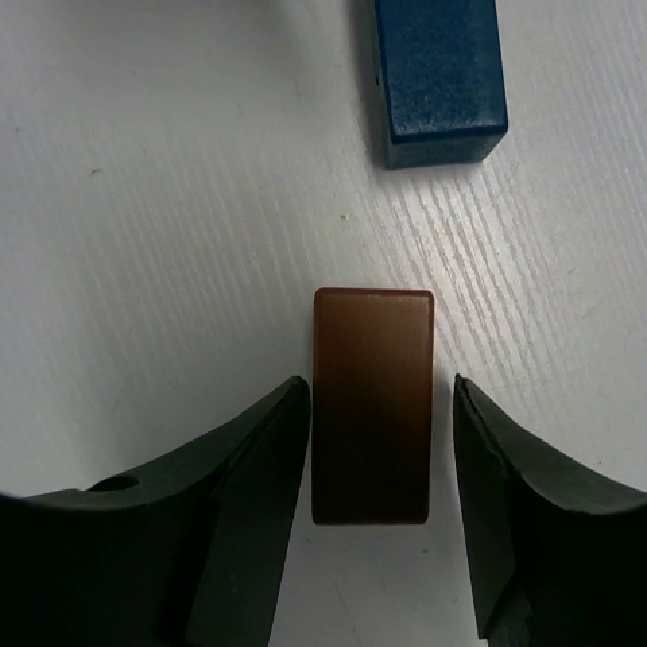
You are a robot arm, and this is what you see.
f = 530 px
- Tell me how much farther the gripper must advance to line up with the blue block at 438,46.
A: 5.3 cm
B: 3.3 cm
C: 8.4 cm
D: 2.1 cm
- A
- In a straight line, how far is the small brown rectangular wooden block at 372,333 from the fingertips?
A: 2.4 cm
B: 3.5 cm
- A
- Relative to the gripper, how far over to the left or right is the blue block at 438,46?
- Right: 1.5 cm.
